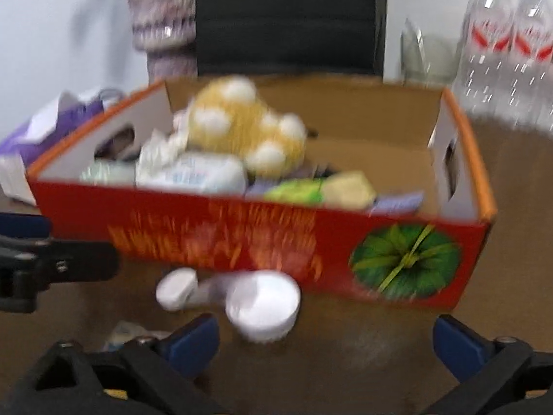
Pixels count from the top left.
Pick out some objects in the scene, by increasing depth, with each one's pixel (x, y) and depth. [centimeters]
1. white round container: [263, 306], 19.2 cm
2. yellow plush toy: [228, 116], 25.4 cm
3. red cardboard box: [403, 139], 37.6 cm

